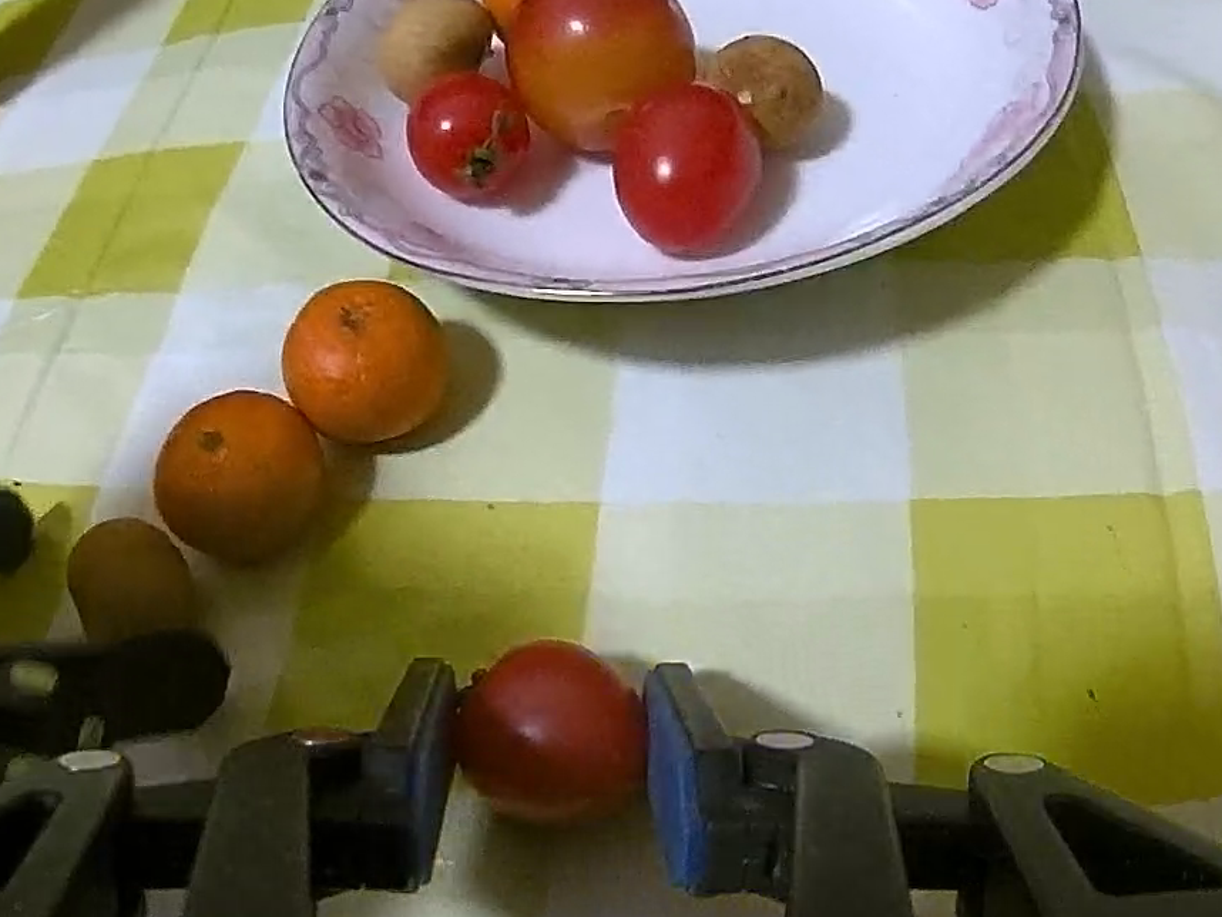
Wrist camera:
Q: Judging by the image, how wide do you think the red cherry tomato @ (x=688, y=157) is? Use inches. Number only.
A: 1.2
